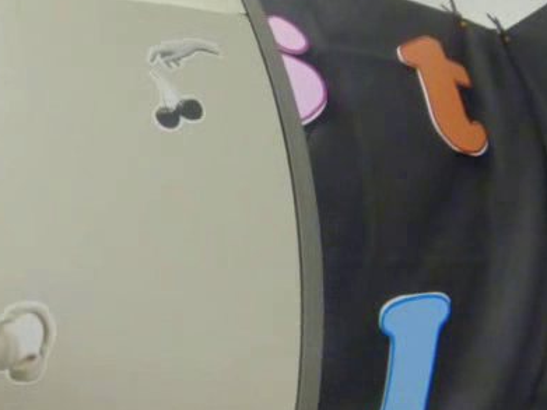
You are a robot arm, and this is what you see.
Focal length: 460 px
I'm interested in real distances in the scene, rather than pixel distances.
Can you measure point column 378, row 314 to point column 316, row 58? Tell me briefly.
=> About 18.1 in, straight-line.
depth from camera for point column 353, row 269
Answer in a sentence.
=> It's 27.2 in away.
How far away does point column 399, row 189 sit from the point where this was shot? Tell me briefly.
=> Somewhere near 28.8 in.
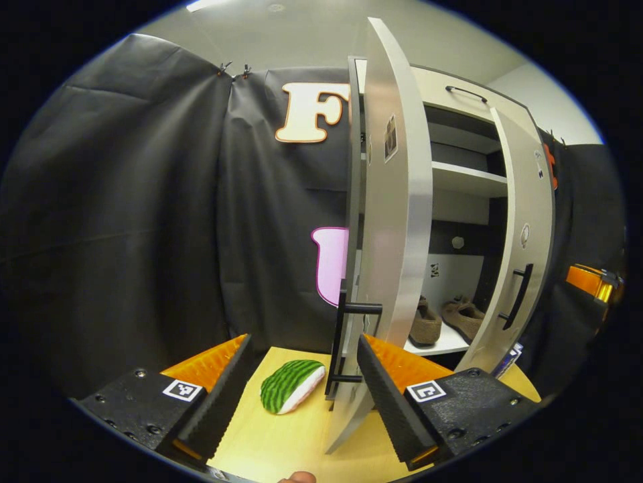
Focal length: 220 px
Can you measure point column 444, row 340 to point column 360, row 170? Tell me briefly.
=> About 19.4 in, straight-line.
depth from camera for point column 264, row 397
Answer in a sentence.
=> It's 18.8 in away.
How far away does point column 139, row 159 sit from the point where this was shot? Tell me briefly.
=> Somewhere near 12.8 in.
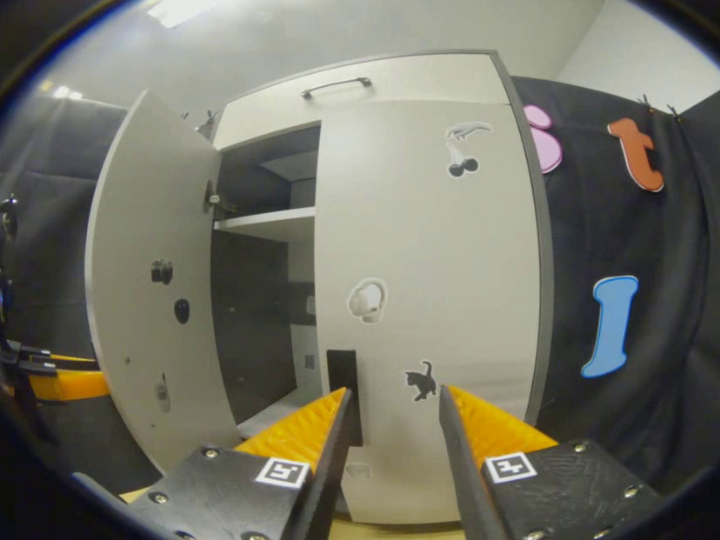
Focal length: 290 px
Can you measure point column 553, row 88 to point column 453, row 70? Tell me briefly.
=> About 20.5 in, straight-line.
depth from camera for point column 435, row 250
Answer in a sentence.
=> It's 11.4 in away.
How far away does point column 453, row 70 sit from the point where this was shot? Tell me briefly.
=> Somewhere near 12.2 in.
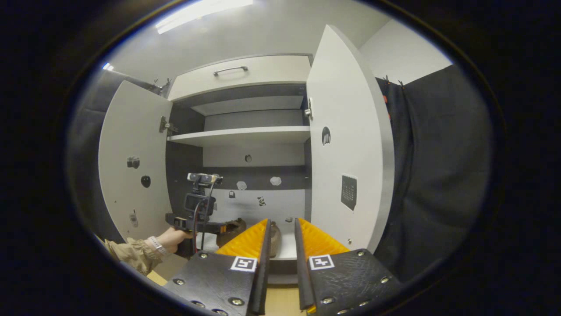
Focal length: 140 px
Can you measure point column 332, row 198 to point column 179, row 89? Tell me briefly.
=> About 23.4 in, straight-line.
depth from camera for point column 179, row 89
Answer in a sentence.
=> It's 13.8 in away.
How far away does point column 222, row 113 sit from the point where this was shot? Tell me briefly.
=> Somewhere near 24.1 in.
